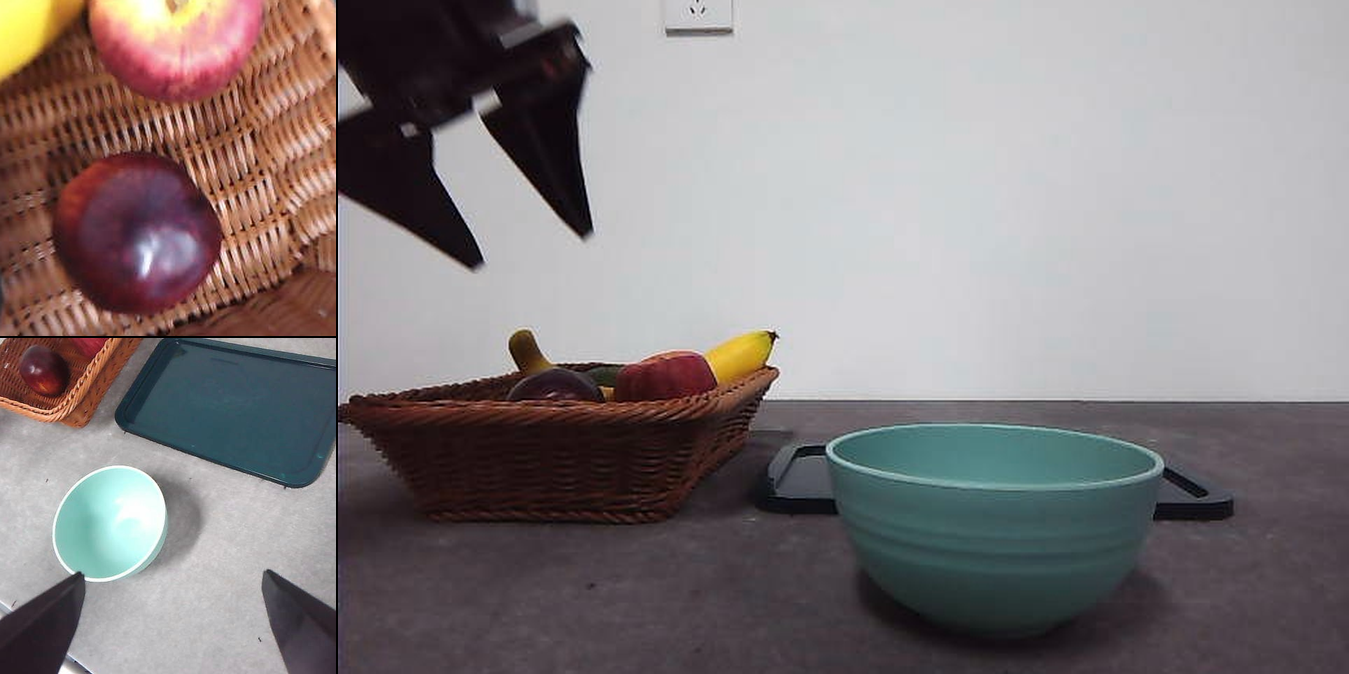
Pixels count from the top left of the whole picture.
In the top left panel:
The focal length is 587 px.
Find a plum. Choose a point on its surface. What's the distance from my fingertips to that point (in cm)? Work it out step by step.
Where the fingertips would meet: at (189, 279), depth ≈ 12.3 cm
Plum: at (138, 233), depth ≈ 19.9 cm
Ahead = object depth - fingertip depth = 19.9 - 12.3 = 7.6 cm
Right of the fingertips ≈ -1.7 cm
Down from the fingertips ≈ 0.2 cm
Distance = sqrt(ahead^2 + right^2 + down^2) = sqrt(7.6^2 + (-1.7)^2 + 0.2^2) = 7.8 cm
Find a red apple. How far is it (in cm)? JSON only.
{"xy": [175, 8], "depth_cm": 22.0}
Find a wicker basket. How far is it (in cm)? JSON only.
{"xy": [331, 125], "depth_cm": 24.5}
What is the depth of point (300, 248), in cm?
27.3
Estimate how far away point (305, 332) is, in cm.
22.7
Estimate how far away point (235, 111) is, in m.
0.281
